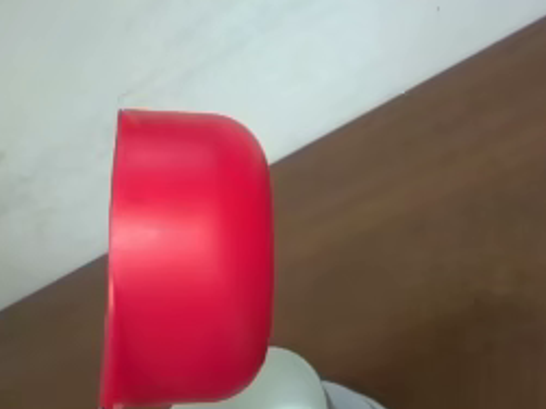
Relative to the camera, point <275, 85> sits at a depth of 66 cm.
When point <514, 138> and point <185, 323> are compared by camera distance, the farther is point <514, 138>.
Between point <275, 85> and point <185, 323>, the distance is 58 cm.
